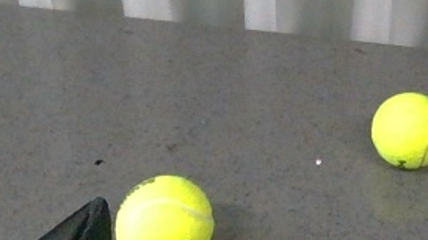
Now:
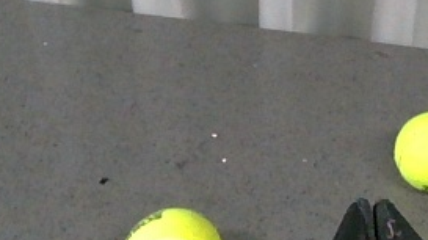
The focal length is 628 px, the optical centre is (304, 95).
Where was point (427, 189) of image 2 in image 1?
[402, 163]
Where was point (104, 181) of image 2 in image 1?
[99, 162]
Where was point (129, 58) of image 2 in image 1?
[121, 56]
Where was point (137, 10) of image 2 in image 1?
[128, 13]
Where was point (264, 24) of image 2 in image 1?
[249, 25]
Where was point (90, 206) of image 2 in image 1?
[86, 184]
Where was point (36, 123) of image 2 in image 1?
[33, 113]
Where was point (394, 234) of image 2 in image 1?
on the gripper
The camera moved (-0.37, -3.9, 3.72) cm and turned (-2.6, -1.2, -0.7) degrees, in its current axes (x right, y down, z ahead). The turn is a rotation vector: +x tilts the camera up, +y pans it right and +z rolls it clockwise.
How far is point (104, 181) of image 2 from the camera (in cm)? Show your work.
Same point in image 1: (99, 162)
Lens distortion: small
Corrected for the turn = (99, 162) rotated by (2.6, 1.2, 0.7) degrees = (114, 131)
Shift in y = 131 - 181 = -50 px
Pixels from centre = 131 - 95 = 36 px
Depth = (focal length * move down - pixels from centre * move ahead) / shift = (628 * (-3.9) - 36 * 3.72) / (-50) = (-2449.2 - 133.92) / (-50) = -2583.12 / (-50) = 51.7 cm
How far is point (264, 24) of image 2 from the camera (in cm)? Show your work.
Same point in image 1: (249, 25)
Lens distortion: small
Corrected for the turn = (249, 25) rotated by (2.6, 1.2, 0.7) degrees = (263, -4)
Shift in y = -4 - 24 = -28 px
Pixels from centre = -4 - 95 = -99 px
Depth = (focal length * move down - pixels from centre * move ahead) / shift = (628 * (-3.9) - (-99) * 3.72) / (-28) = (-2449.2 - (-368.28)) / (-28) = -2080.92 / (-28) = 74.3 cm
